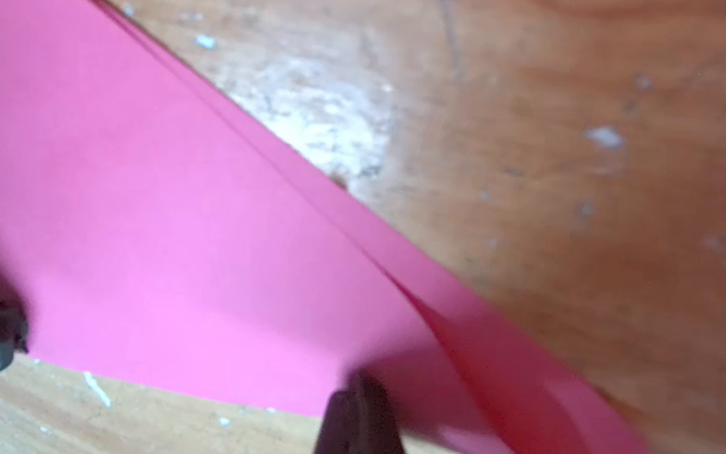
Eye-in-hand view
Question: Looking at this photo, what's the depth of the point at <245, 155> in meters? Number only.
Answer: 0.083

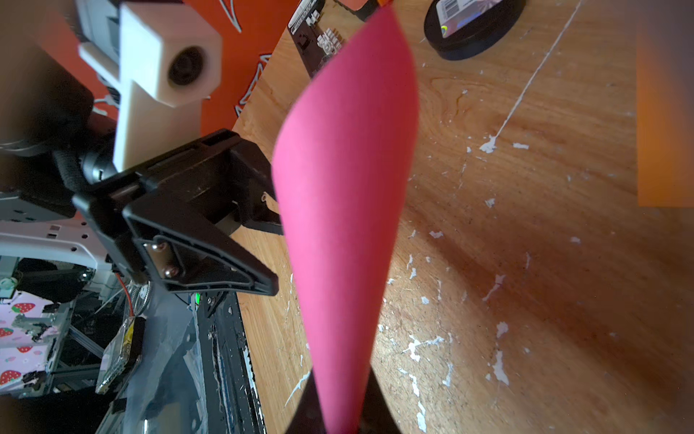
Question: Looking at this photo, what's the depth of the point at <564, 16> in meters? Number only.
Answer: 0.181

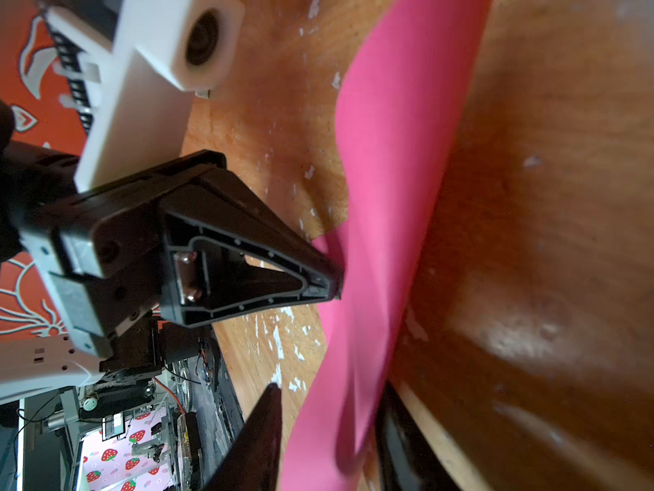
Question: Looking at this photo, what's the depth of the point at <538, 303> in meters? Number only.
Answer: 0.067

